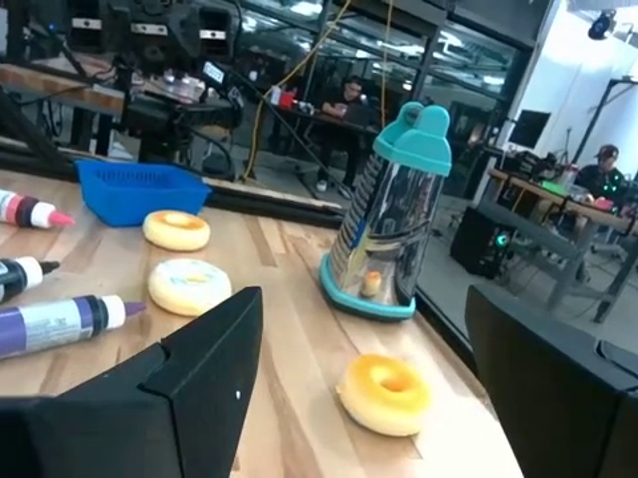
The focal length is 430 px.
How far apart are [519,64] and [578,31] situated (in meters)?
0.614

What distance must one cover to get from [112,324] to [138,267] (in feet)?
0.439

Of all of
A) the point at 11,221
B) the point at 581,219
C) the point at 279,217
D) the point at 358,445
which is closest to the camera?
the point at 358,445

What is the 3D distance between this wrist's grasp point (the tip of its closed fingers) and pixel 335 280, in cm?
42.9

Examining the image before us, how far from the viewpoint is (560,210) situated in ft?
10.026

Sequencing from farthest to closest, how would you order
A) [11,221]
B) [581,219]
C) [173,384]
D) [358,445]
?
1. [581,219]
2. [11,221]
3. [358,445]
4. [173,384]

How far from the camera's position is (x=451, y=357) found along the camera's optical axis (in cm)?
49.6

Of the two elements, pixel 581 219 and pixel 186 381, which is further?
pixel 581 219

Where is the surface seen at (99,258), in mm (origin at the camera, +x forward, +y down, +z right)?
(481, 21, -241)

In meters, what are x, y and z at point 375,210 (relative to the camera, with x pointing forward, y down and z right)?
(0.496, -0.033, 0.065)

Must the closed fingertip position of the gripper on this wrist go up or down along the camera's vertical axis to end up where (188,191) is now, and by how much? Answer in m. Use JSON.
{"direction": "up", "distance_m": 0.084}

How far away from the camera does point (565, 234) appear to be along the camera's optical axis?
3240mm

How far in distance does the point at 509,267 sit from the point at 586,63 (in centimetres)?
241.9

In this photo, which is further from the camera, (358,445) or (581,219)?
(581,219)

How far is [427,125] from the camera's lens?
463mm

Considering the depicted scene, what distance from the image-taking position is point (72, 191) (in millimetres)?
637

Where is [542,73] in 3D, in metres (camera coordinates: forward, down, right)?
(4.474, -1.753, 2.374)

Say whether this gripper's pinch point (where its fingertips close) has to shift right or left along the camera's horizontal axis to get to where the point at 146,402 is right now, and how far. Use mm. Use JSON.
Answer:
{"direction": "left", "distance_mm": 36}

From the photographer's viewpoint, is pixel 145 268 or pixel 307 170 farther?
pixel 307 170

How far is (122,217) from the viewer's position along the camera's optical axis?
0.561 m

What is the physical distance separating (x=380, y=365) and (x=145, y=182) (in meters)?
0.458

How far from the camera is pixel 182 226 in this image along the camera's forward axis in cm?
56.0

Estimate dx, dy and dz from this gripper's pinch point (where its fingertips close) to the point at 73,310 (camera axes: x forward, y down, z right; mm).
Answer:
(227, 37, -201)

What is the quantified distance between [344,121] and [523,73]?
6.790 ft

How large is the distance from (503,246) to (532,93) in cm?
211.5

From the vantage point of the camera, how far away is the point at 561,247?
10.041 ft

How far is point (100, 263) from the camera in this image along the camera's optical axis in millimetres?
473
